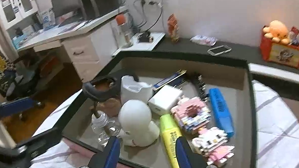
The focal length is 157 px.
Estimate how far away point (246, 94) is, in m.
0.229
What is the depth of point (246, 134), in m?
0.183
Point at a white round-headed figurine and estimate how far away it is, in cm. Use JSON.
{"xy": [136, 120], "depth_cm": 18.8}
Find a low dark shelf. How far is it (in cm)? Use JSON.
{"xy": [238, 49], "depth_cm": 94.5}
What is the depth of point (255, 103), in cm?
17.5
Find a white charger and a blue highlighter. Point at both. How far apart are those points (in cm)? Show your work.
White charger: at (165, 98), depth ~ 25.7 cm
Blue highlighter: at (221, 110), depth ~ 22.4 cm
Offset across the image ~ 8.8 cm
Depth offset = 25.7 - 22.4 = 3.3 cm
Total distance = sqrt(offset across the image**2 + depth offset**2) = sqrt(8.8**2 + 3.3**2) = 9.4 cm
